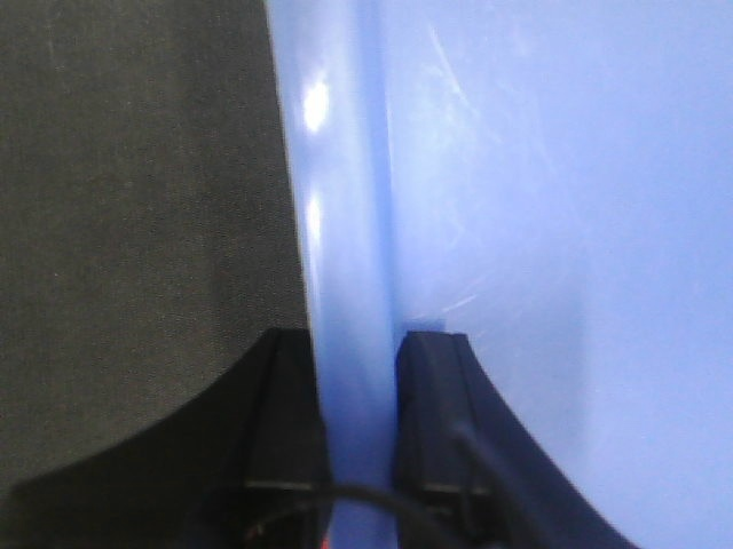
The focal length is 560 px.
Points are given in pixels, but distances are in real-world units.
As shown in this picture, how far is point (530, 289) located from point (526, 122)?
3.5 cm

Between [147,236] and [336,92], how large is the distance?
0.226 meters

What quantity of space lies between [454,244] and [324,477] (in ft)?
0.193

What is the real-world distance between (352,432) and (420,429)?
0.017 m

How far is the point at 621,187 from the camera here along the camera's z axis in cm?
11.6

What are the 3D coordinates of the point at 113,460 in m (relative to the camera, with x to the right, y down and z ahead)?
(-0.028, 0.025, 0.066)

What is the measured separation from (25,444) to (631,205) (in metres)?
0.300

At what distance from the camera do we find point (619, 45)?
0.111 m

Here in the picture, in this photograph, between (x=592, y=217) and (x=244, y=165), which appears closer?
(x=592, y=217)

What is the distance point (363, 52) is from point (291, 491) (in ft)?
0.248

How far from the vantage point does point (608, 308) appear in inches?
4.78

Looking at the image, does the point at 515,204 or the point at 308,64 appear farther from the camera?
the point at 515,204

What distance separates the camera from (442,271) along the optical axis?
0.392 ft

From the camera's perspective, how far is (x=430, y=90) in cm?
11.3

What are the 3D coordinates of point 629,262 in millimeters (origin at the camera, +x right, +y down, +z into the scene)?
(58, 3, 120)

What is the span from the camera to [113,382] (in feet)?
0.933

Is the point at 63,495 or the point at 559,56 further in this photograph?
the point at 559,56

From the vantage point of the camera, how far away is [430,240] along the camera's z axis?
118mm

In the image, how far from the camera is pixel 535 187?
0.116m

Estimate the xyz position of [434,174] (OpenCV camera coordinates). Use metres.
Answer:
(0.016, -0.015, 0.116)

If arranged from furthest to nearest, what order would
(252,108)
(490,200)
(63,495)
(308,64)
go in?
(252,108) > (490,200) > (308,64) > (63,495)

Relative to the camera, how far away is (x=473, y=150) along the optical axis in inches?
4.53

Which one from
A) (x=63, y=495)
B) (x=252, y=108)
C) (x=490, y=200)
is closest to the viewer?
(x=63, y=495)
